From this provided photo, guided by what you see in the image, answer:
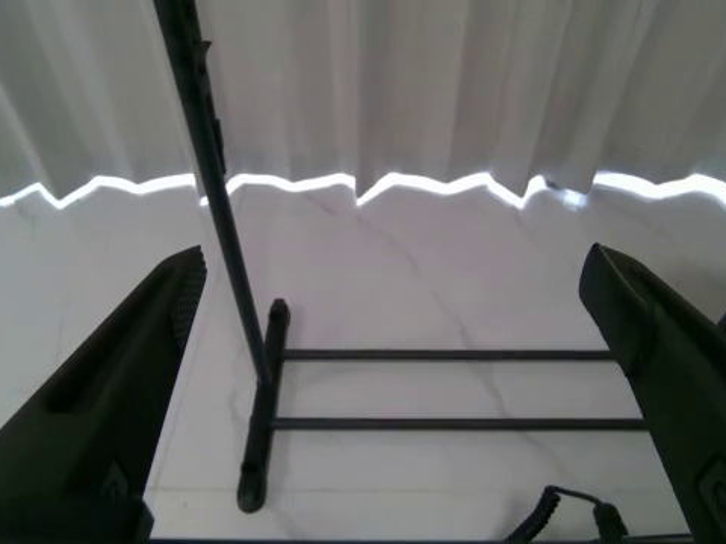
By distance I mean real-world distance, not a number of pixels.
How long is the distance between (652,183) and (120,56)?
4.482 ft

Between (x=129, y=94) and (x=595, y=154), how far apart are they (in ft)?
3.755

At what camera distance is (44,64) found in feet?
3.632

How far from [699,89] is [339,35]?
0.844 m

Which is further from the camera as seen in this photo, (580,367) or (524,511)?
(580,367)

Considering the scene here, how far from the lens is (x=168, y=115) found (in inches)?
46.32

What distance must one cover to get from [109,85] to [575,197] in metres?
1.195

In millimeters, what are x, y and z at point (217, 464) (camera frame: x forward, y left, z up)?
(788, 237, -315)

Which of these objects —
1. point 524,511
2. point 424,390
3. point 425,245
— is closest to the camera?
point 524,511

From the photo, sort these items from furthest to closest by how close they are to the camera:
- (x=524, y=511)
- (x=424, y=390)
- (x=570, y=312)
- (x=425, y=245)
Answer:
(x=425, y=245), (x=570, y=312), (x=424, y=390), (x=524, y=511)

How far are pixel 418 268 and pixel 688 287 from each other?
0.585 m

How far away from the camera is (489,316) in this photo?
3.320 ft

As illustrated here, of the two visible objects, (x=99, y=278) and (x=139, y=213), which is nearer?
(x=99, y=278)

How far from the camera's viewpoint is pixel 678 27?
1.058 metres

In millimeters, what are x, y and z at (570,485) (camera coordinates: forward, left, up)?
(763, -326, -335)

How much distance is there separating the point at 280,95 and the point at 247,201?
11.23 inches

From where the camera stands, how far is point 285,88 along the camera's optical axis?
115.9cm

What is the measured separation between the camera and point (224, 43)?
1.095m

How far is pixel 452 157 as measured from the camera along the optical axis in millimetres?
1267

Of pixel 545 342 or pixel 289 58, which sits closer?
pixel 545 342

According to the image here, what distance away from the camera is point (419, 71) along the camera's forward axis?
1.133 metres

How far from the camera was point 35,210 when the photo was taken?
1.259 metres

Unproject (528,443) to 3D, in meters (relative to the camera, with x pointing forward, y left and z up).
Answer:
(0.814, -0.276, -0.286)
